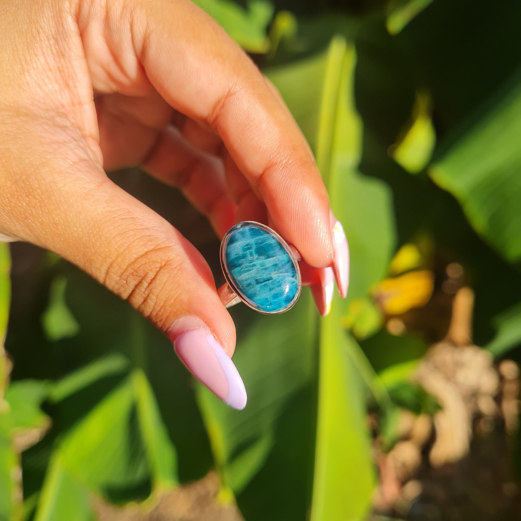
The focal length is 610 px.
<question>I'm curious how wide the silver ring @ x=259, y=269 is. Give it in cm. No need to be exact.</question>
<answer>2 cm</answer>
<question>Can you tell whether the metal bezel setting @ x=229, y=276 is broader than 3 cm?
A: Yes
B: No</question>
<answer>B</answer>
